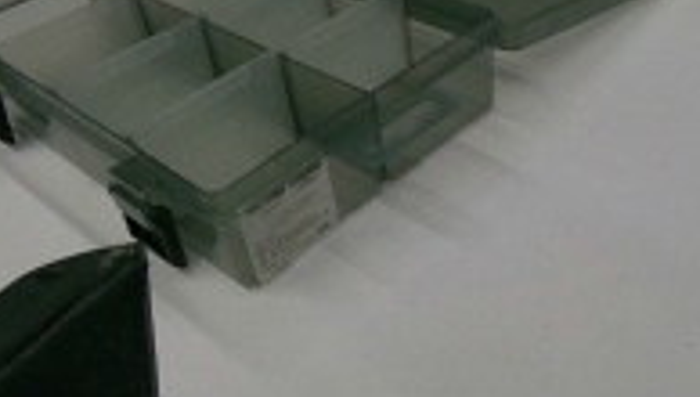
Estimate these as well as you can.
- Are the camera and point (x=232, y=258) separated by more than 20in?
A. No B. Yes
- A.
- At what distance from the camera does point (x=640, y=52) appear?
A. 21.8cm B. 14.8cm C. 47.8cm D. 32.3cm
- D.
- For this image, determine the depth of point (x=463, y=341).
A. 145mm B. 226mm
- B.
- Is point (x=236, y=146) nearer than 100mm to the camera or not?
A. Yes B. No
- B.
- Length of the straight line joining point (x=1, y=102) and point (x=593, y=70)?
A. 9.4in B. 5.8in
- A.
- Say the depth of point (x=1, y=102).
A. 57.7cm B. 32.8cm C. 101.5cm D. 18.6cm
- B.
